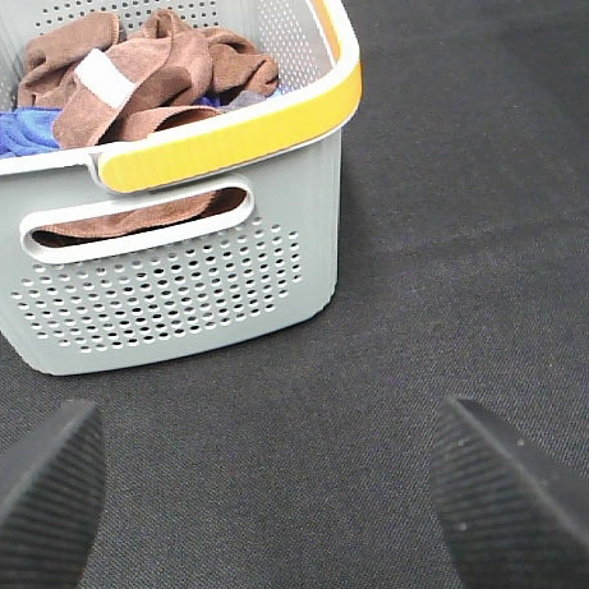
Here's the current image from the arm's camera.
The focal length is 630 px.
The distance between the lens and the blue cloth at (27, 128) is 49.5 cm.
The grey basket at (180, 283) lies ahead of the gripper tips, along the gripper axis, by 25.5 cm.
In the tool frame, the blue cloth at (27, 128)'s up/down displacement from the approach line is 0.6 cm up.
